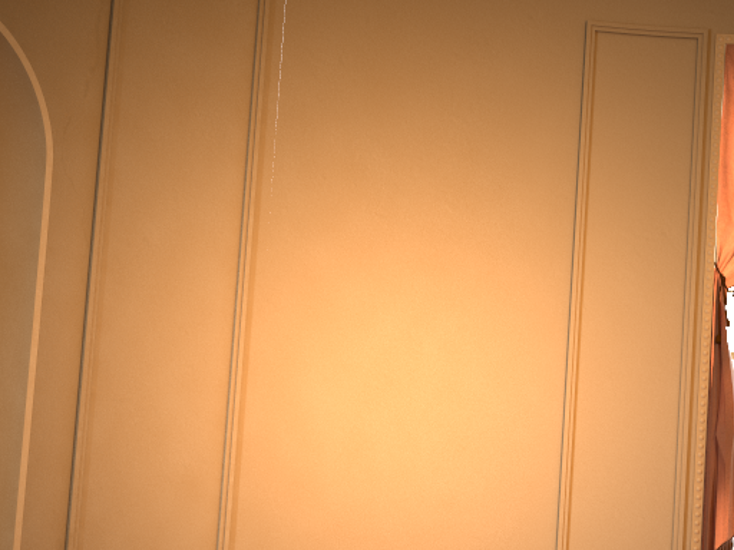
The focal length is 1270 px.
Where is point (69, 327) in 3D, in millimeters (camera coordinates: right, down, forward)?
(-1129, 201, 4854)

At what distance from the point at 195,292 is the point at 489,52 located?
183cm

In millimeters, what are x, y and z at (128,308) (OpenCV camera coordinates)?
(-939, 135, 5037)

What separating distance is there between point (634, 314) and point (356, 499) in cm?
155

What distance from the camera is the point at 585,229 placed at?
19.4 ft

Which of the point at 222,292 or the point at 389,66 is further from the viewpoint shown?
the point at 389,66

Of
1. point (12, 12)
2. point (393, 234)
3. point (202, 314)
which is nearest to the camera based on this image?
point (12, 12)

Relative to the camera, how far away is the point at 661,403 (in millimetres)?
5757

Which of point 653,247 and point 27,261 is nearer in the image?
point 27,261

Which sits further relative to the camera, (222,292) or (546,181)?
(546,181)

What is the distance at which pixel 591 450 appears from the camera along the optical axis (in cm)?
571

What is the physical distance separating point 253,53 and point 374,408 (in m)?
1.60

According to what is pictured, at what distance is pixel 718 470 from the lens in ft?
18.3

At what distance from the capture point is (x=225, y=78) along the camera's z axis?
5439mm

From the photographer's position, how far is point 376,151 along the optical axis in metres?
5.73

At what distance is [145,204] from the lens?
514cm

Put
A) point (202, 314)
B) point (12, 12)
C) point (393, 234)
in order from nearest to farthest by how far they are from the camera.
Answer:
point (12, 12) < point (202, 314) < point (393, 234)

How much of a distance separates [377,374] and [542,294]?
869 millimetres

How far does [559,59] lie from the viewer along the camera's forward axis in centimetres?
603

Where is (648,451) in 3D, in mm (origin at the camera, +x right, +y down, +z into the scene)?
(1283, 803, 5717)

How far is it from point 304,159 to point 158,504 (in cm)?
162

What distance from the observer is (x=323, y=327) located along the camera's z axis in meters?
5.51

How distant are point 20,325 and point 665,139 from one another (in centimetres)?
305
